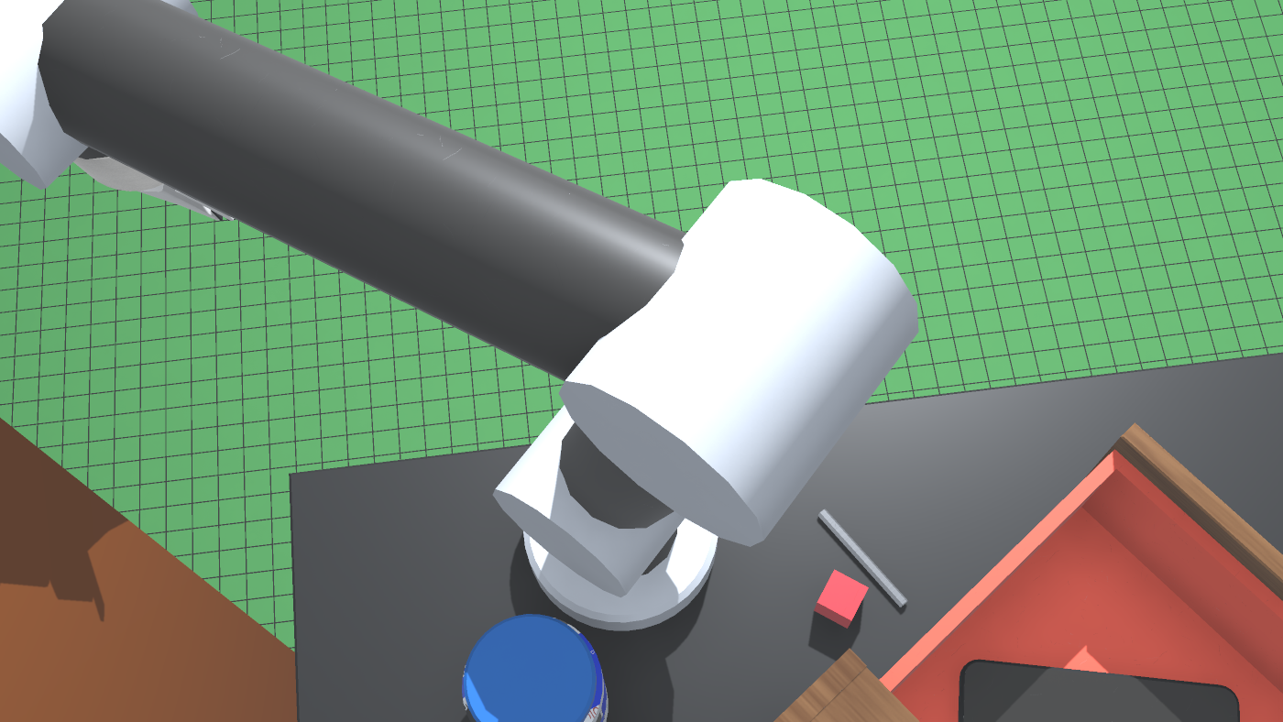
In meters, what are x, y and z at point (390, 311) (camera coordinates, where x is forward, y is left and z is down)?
(1.951, 0.332, -0.065)

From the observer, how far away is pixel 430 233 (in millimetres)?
586

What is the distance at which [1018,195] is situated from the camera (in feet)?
6.553

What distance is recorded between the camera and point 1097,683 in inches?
32.65

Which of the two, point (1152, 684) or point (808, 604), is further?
point (808, 604)

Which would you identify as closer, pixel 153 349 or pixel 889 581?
pixel 889 581

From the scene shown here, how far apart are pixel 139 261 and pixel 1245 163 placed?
1506 mm

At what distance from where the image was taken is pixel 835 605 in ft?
3.139

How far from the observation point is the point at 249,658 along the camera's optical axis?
1.408 m

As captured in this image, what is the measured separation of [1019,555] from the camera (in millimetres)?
790

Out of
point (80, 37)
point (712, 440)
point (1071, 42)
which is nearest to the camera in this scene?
point (712, 440)

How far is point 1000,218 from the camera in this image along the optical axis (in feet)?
6.512

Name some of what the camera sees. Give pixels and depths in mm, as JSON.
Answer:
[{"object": "block", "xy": [840, 598], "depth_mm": 958}]

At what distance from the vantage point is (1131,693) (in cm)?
82.7

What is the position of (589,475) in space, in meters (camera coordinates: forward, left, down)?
(0.745, 0.026, 0.058)

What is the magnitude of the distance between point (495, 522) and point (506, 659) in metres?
0.157

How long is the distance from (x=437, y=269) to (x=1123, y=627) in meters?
0.482

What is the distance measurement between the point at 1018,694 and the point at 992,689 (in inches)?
0.59
